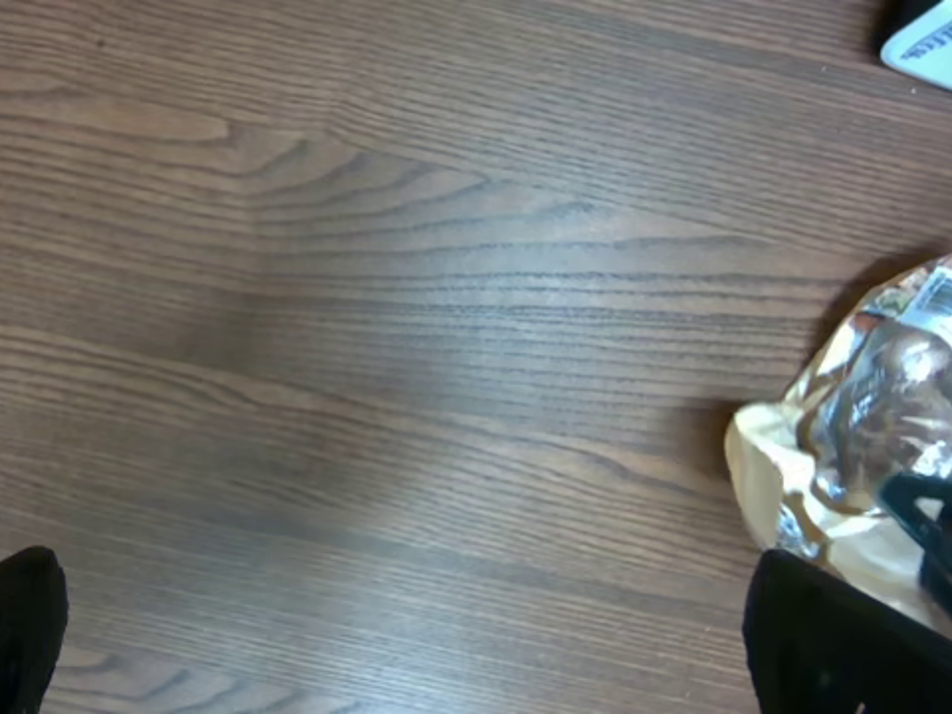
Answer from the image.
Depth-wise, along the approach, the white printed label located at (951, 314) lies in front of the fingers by 22.3 cm.
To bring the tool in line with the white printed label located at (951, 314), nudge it right.
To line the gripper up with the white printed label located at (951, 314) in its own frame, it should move 27.5 cm to the right and 4.6 cm down.
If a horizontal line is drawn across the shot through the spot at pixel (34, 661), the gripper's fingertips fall above it.
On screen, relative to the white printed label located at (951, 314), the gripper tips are lower.
